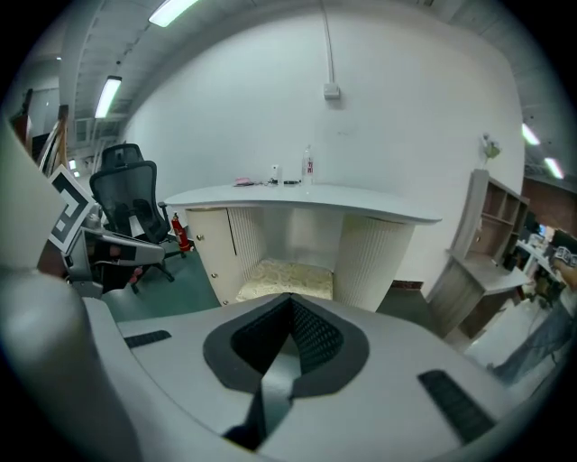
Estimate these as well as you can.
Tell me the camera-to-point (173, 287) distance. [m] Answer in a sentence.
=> The z-distance from the camera to point (173, 287) is 0.899 m.
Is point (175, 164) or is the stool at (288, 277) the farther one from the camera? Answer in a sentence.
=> Looking at point (175, 164) and the stool at (288, 277), the one further back is point (175, 164).
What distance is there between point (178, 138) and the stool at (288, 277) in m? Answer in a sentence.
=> The actual distance between point (178, 138) and the stool at (288, 277) is close to 1.590 m.
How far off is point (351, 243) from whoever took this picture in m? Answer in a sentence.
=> Looking through the camera, point (351, 243) is about 0.492 m away.
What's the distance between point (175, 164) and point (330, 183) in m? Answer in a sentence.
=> Measured in 3D, the distance from point (175, 164) to point (330, 183) is 1.519 m.
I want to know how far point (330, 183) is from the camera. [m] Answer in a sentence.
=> In camera coordinates, point (330, 183) has a depth of 0.784 m.
